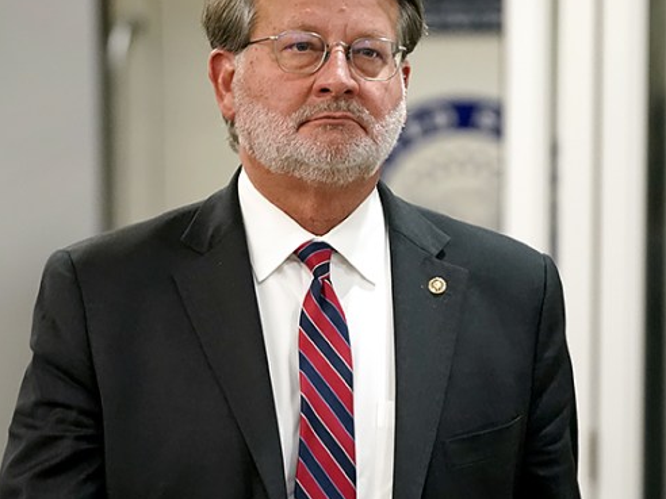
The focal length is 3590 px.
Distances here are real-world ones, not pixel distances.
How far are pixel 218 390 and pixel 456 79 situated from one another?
635 centimetres

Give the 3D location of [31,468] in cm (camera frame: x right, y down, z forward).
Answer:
(-40, 29, 479)

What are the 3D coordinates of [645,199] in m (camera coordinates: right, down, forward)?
(0.64, -0.10, 7.35)

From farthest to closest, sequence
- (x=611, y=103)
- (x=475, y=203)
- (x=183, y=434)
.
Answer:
(x=475, y=203)
(x=611, y=103)
(x=183, y=434)

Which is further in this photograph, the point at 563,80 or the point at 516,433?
the point at 563,80

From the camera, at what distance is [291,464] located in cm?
487

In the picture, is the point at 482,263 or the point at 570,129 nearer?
the point at 482,263

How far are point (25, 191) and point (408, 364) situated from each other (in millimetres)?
6508

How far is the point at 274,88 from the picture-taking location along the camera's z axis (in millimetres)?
5004

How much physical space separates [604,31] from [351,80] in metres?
2.40

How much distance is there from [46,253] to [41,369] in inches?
259

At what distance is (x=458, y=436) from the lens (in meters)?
4.93

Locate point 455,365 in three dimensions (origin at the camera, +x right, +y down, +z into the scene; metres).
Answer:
(0.17, 0.16, 5.02)

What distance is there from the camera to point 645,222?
735 cm

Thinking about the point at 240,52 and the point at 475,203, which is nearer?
the point at 240,52

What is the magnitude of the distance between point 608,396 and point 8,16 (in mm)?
4422

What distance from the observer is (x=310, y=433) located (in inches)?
190

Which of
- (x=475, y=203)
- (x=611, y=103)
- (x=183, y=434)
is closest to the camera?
(x=183, y=434)

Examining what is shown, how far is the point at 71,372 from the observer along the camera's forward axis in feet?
16.1

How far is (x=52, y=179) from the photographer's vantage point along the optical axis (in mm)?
11339

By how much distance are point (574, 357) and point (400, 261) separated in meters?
2.22

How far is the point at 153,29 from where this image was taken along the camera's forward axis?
11251mm

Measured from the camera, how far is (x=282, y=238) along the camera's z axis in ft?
16.8
